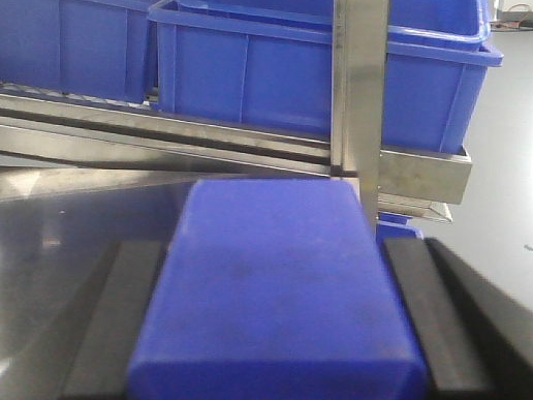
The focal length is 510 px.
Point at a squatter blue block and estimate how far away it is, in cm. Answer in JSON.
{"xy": [276, 304], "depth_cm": 8.4}
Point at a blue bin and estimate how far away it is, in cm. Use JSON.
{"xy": [46, 17], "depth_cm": 73.9}
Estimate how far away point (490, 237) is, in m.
1.691
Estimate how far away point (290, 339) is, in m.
0.077
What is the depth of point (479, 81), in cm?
66.5
